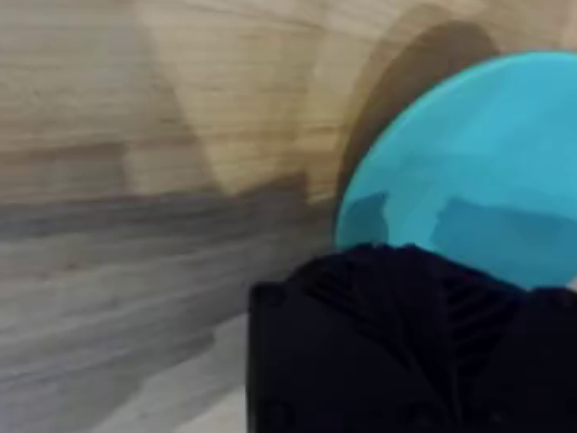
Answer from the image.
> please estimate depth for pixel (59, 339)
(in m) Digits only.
0.140
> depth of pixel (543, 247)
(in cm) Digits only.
21.3
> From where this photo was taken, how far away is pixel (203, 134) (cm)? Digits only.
15.0
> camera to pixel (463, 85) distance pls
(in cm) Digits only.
18.3
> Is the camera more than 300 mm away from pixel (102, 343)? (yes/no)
no
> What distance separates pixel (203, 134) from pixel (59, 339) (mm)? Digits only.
62
